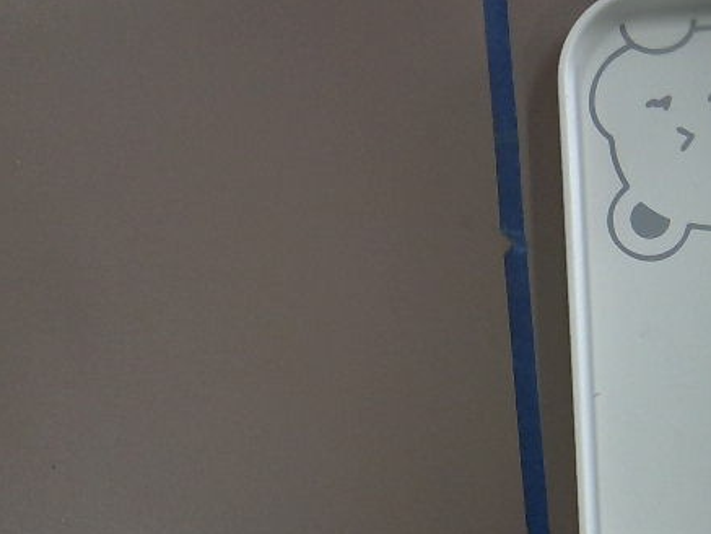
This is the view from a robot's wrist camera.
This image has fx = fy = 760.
camera to pixel <280, 376> distance pls
Options: 33.5 cm | 72.9 cm
33.5 cm
camera to pixel <202, 134> distance pls
Options: 33.5 cm | 17.2 cm | 8.8 cm
33.5 cm
camera to pixel <392, 331> distance pls
Options: 50.1 cm | 33.2 cm
33.2 cm
camera to pixel <207, 183> distance pls
Options: 33.5 cm | 16.0 cm
33.5 cm
camera to pixel <283, 427> distance pls
Options: 52.1 cm | 33.5 cm
33.5 cm
camera to pixel <80, 88> distance pls
Options: 33.7 cm | 16.3 cm
33.7 cm
Please report the distance between the lens and pixel <506, 139>.
Options: 71.1 cm | 104.8 cm | 48.2 cm | 32.7 cm
32.7 cm
